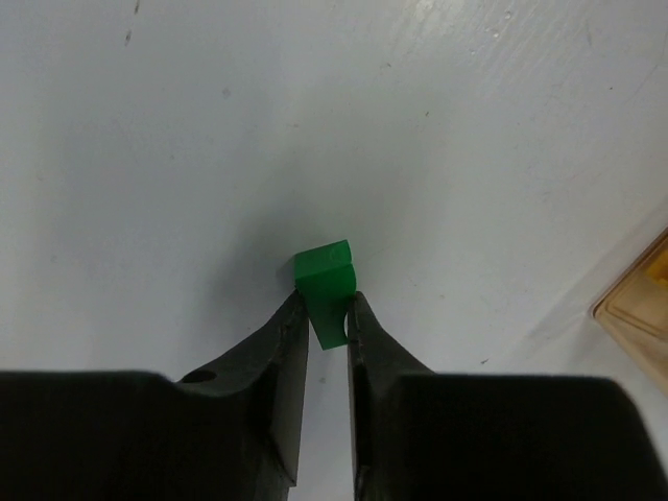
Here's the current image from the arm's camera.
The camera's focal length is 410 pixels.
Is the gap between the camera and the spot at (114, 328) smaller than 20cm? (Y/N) Y
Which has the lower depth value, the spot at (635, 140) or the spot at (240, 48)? Pretty sure it's the spot at (240, 48).
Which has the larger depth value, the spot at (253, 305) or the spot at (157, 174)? My answer is the spot at (253, 305).
